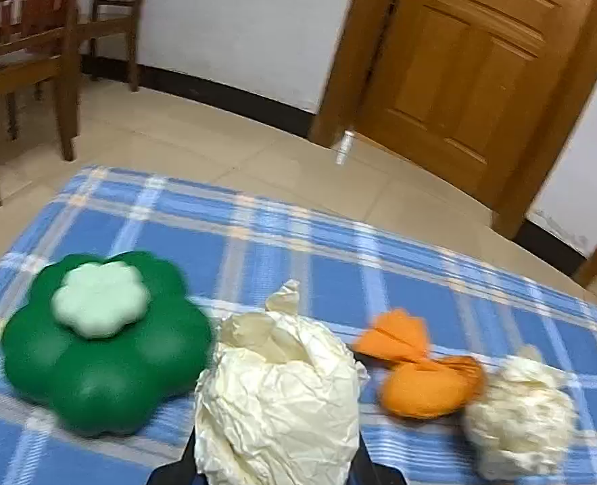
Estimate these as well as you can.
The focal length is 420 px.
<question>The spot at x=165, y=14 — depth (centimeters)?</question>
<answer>177.6</answer>
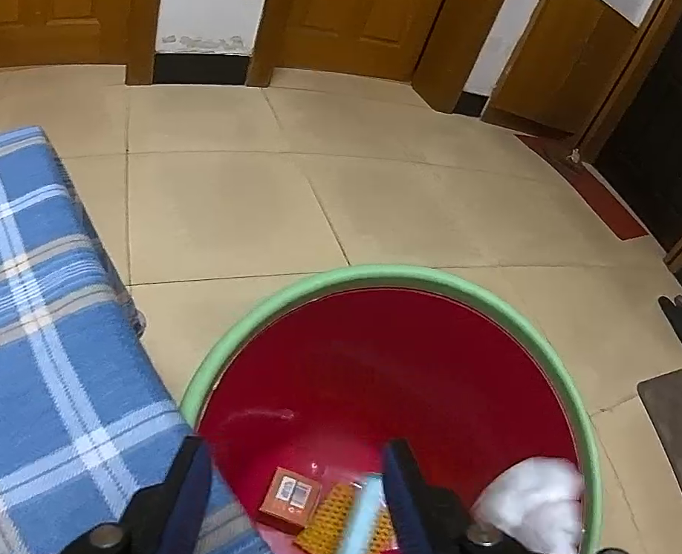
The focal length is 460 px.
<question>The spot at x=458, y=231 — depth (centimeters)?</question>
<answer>134.8</answer>
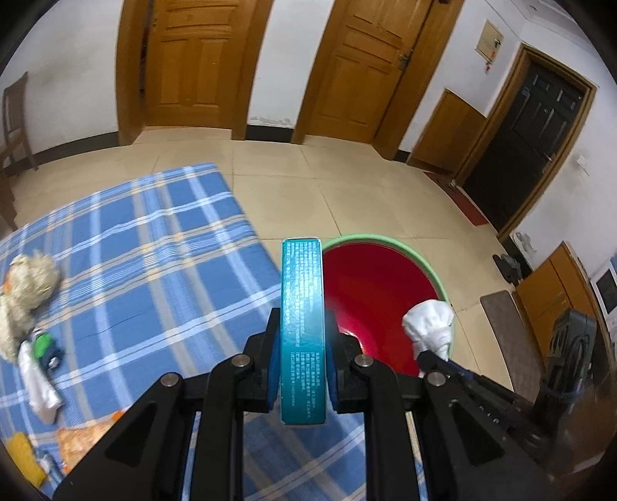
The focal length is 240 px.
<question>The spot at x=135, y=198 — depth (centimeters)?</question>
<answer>25.2</answer>
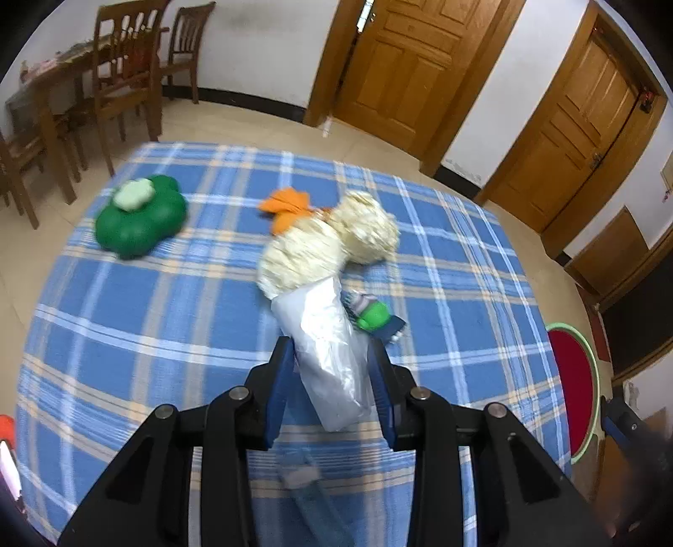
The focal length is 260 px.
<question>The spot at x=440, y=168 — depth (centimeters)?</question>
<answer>154.9</answer>
